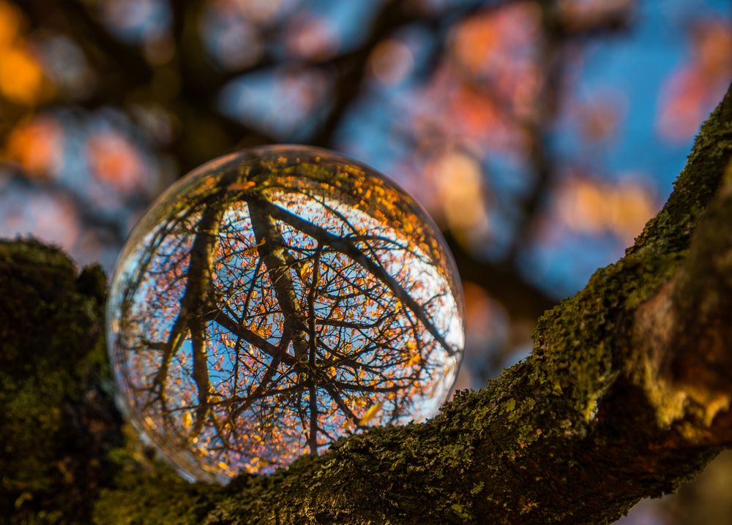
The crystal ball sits 0.195 meters from the camera.
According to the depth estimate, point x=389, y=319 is 0.203 meters from the camera.
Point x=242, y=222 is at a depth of 0.203 meters.
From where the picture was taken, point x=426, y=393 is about 0.221 meters away.
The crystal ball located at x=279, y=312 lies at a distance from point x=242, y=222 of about 0.023 meters.
